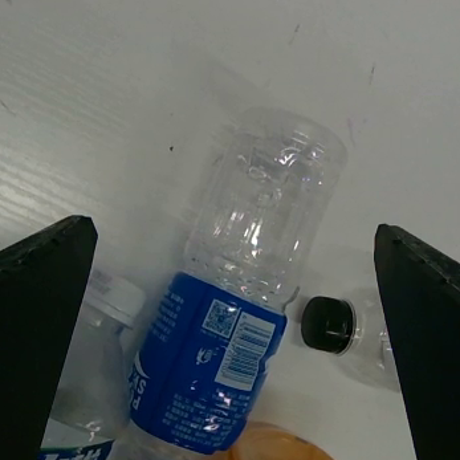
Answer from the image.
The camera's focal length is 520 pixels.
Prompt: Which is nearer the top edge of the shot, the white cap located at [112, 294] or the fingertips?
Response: The fingertips

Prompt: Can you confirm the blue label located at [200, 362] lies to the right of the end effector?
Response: Nope

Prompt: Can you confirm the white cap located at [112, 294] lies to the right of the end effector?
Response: Nope

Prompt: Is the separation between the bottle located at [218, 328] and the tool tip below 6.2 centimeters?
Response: Nope

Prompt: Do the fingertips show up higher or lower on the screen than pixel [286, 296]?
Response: Higher

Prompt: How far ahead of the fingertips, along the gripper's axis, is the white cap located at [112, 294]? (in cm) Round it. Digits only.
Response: 2

